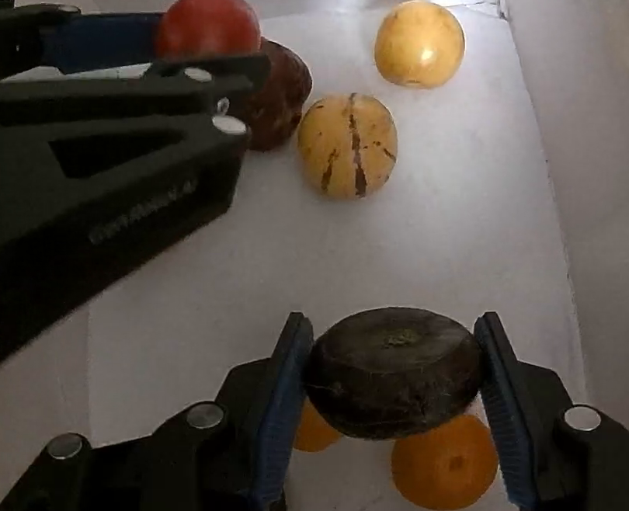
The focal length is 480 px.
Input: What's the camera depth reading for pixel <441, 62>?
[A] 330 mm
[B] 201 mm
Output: B
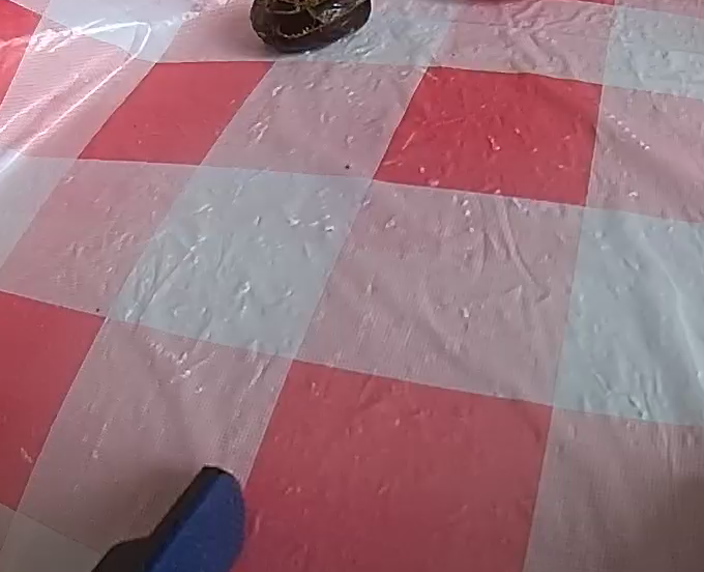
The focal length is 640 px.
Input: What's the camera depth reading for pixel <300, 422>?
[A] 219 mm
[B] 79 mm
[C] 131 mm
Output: C
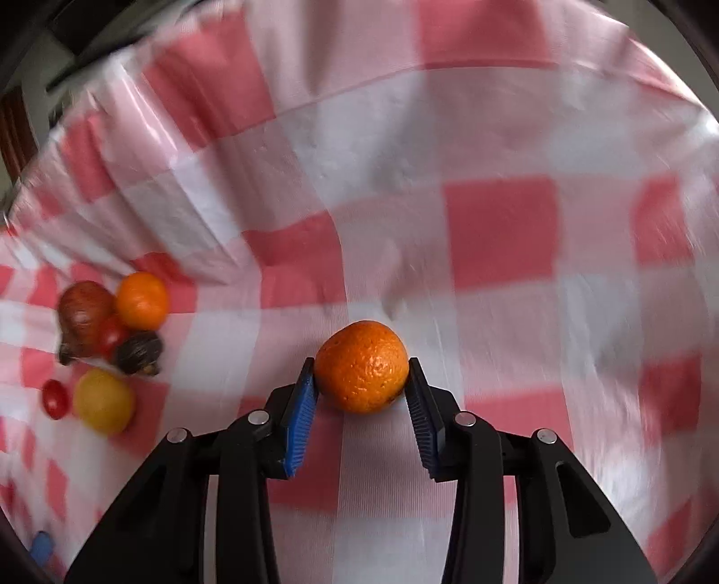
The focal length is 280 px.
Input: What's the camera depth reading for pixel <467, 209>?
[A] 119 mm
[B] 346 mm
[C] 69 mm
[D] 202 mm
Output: A
